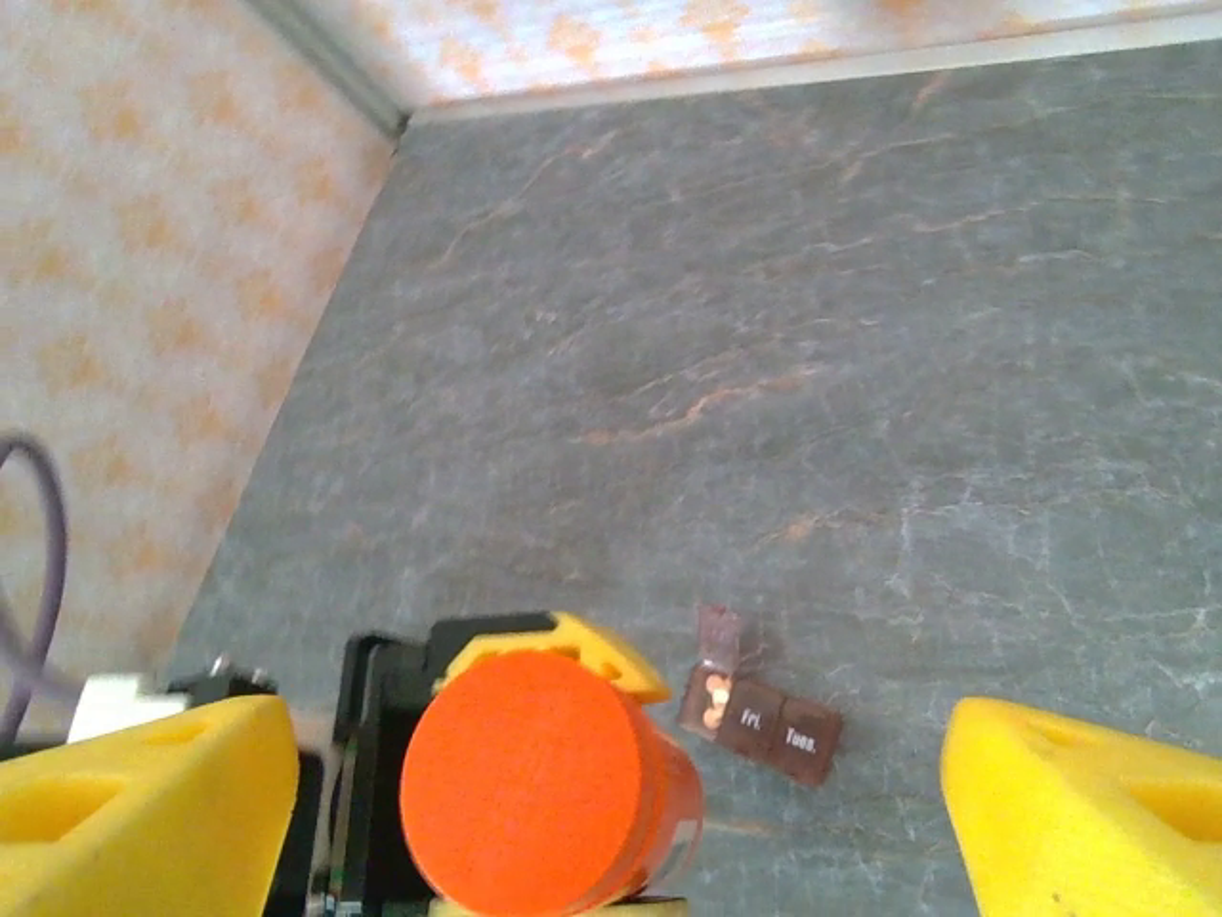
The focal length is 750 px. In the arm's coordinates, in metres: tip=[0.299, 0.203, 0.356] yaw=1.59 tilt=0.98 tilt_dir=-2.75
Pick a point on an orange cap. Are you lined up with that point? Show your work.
Orange cap: pixel (527, 807)
Spot straight below the gripper: (958, 778)
Offset right in the image ≈ -0.045 m
Offset up in the image ≈ -0.009 m
Image right, in the arm's axes = (cos(yaw), sin(yaw)) = (cos(1.59), sin(1.59)) = (-0.019, 1.000)
Image up, in the arm's axes = (-sin(yaw), cos(yaw)) = (-1.000, -0.019)
Move = offset right × image right + offset up × image up = -0.045 × (-0.019, 1.000) + (-0.009) × (-1.000, -0.019) = (0.010, -0.045) m
New position = tip + move = (0.299, 0.203) + (0.010, -0.045) = (0.309, 0.158) m
Distance to move = √(0.010² + (-0.045)²) = 0.046 m
Lined up (within 0.02 m)? 0.046 ≥ 0.02, so no
